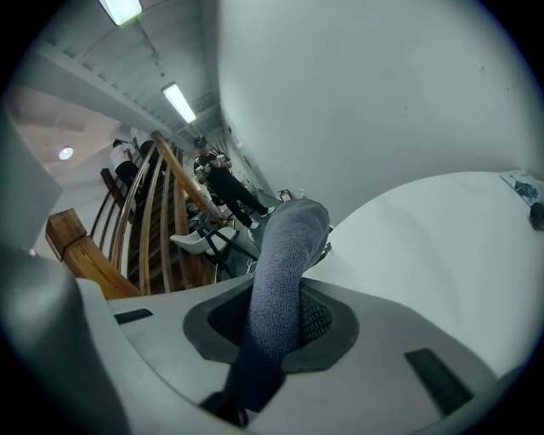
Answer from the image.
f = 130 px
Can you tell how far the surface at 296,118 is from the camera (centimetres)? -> 66.9 cm
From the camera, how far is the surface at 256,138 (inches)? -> 56.6 in
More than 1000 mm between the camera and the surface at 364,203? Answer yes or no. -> no
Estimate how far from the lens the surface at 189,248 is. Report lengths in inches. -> 41.1 in
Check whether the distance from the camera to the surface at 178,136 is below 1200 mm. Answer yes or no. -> no
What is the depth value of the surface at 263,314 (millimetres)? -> 71 mm
